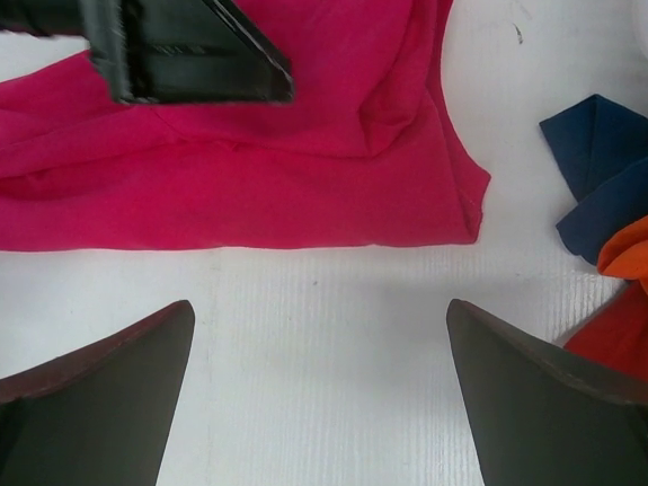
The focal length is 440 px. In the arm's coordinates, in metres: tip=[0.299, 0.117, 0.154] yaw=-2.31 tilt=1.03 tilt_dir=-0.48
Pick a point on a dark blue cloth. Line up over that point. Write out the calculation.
Dark blue cloth: at (618, 160)
Spot straight below the gripper: (405, 310)
Error right in the picture ≈ 0.118 m
Error up in the picture ≈ 0.080 m
Picture right, in the arm's axes = (cos(yaw), sin(yaw)) = (cos(-2.31), sin(-2.31)) = (-0.674, -0.739)
Picture up, in the arm's axes = (-sin(yaw), cos(yaw)) = (0.739, -0.674)
Move = error right × picture right + error up × picture up = 0.118 × (-0.674, -0.739) + 0.080 × (0.739, -0.674) = (-0.020, -0.141) m
New position = tip + move = (0.299, 0.117) + (-0.020, -0.141) = (0.279, -0.024) m
Distance to move = √((-0.020)² + (-0.141)²) = 0.142 m
Lined up before moving (within 0.02 m)? 0.142 ≥ 0.02, so no
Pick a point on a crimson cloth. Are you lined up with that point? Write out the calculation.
Crimson cloth: at (360, 164)
Spot straight below the gripper: (405, 310)
Error right in the picture ≈ -0.026 m
Error up in the picture ≈ 0.095 m
Picture right, in the arm's axes = (cos(yaw), sin(yaw)) = (cos(-2.31), sin(-2.31)) = (-0.674, -0.739)
Picture up, in the arm's axes = (-sin(yaw), cos(yaw)) = (0.739, -0.674)
Move = error right × picture right + error up × picture up = -0.026 × (-0.674, -0.739) + 0.095 × (0.739, -0.674) = (0.088, -0.045) m
New position = tip + move = (0.299, 0.117) + (0.088, -0.045) = (0.387, 0.072) m
Distance to move = √(0.088² + (-0.045)²) = 0.099 m
Lined up (within 0.02 m)? 0.099 ≥ 0.02, so no
